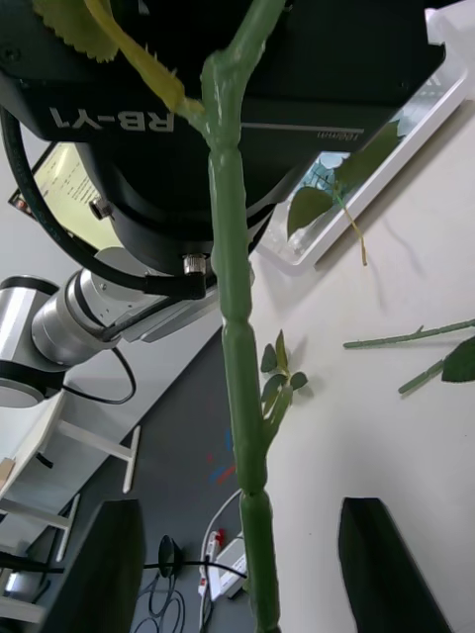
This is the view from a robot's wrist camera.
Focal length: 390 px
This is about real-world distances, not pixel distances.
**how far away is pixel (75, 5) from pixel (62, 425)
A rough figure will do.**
3200 millimetres

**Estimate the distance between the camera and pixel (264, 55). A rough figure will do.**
It's about 95 millimetres away.

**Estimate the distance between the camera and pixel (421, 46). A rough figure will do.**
About 101 millimetres from the camera.

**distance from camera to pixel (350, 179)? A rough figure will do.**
Pixel (350, 179) sits about 596 millimetres away.

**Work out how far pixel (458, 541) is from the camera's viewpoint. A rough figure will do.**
262 millimetres or so.

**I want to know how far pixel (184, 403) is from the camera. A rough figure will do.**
Roughly 2758 millimetres from the viewpoint.

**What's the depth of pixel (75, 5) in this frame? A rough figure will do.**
That's 81 millimetres.

